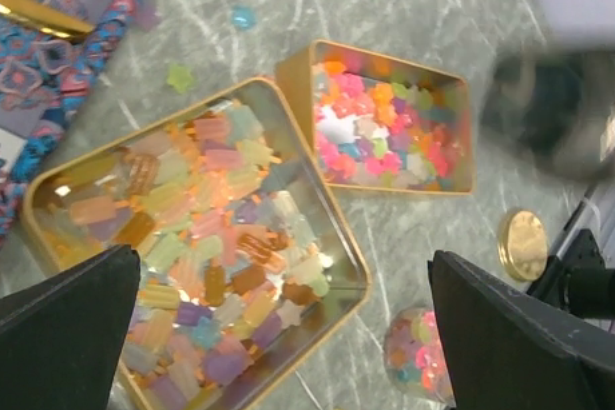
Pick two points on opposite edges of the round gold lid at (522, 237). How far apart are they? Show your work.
Actual size ≈ 8.2 cm
Edge pixels: (522, 210), (522, 281)
Size in pixels = 281 − 210 = 71 px
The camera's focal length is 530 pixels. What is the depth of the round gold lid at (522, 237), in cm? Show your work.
Depth = focal length × actual size / size in pixels = 530 × 8.2 / 71 = 61.2 cm
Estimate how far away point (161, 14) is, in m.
0.381
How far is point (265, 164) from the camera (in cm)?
40.2
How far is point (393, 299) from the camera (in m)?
0.485
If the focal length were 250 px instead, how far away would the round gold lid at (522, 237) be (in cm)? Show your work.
Depth = focal length × actual size / size in pixels = 250 × 8.2 / 71 = 28.9 cm
